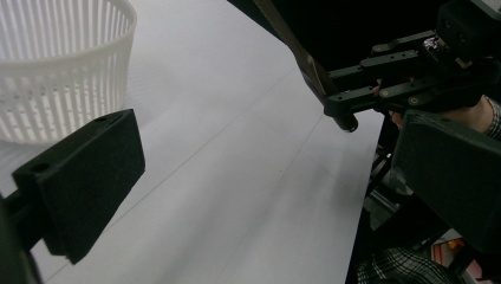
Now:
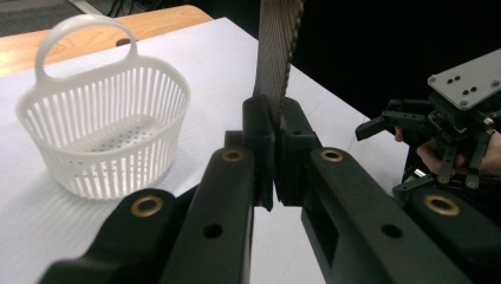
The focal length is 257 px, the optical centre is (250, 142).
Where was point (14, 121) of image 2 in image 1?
out of view
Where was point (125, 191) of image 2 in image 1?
[57, 133]
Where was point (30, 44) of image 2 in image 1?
out of view
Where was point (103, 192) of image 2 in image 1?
[24, 130]
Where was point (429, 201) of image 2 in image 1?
on the gripper
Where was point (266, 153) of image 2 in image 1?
moved
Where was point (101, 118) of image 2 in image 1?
[29, 52]
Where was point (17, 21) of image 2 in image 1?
out of view
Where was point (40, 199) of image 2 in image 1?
out of view
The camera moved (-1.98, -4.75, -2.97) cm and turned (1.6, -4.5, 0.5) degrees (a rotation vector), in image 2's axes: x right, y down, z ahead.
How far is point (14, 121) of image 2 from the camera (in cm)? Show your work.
Match in image 1: out of view, so can't triangulate
Depth by eye ≈ 27.2 cm
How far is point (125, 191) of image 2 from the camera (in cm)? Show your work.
Match in image 1: (57, 133)
Lens distortion: small
Corrected for the turn = (57, 133) rotated by (-1.6, 4.5, -0.5) degrees = (87, 142)
Parallax in y = 142 - 191 = -49 px
Pixels from centre = 142 - 142 = 0 px
Depth = (focal length × move down - pixels from centre × move ahead) / parallax = (257 × (-4.75) - 0 × (-2.97)) / (-49) = (-1220.75 - 0) / (-49) = -1220.75 / (-49) = 24.9 cm
